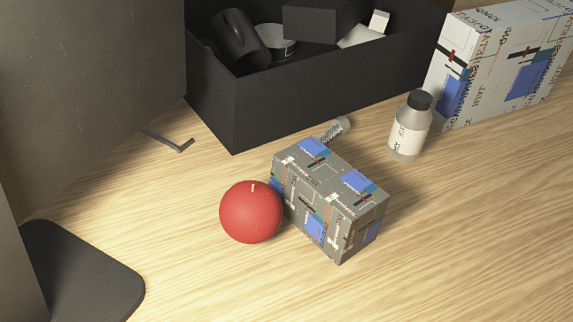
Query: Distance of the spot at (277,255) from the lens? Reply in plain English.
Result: By my estimate, the spot at (277,255) is 55.1 cm from the camera.
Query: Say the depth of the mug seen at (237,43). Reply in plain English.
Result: The camera sees the mug seen at (237,43) at a depth of 73.7 cm.
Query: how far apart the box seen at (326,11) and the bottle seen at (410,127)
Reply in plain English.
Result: The real-world distance between the box seen at (326,11) and the bottle seen at (410,127) is approximately 21.9 cm.
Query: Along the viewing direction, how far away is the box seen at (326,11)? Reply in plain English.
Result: In camera coordinates, the box seen at (326,11) has a depth of 72.7 cm.
